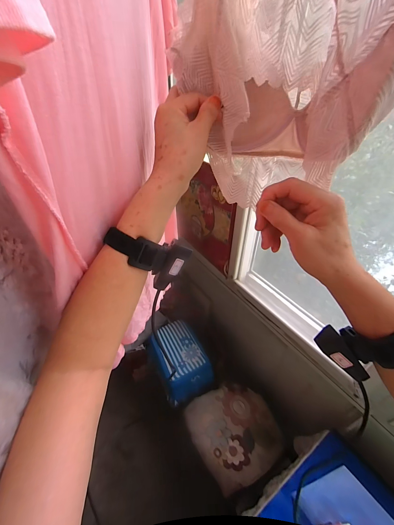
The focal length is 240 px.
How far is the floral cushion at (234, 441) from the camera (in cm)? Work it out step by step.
Edges: (211, 390), (260, 478)
Actual size ≈ 44.0 cm
Size in pixels = √((260 - 211)² + (478 - 390)²) = 101 px
Depth = focal length × actual size / size in pixels = 240 × 44.0 / 101 = 104.6 cm
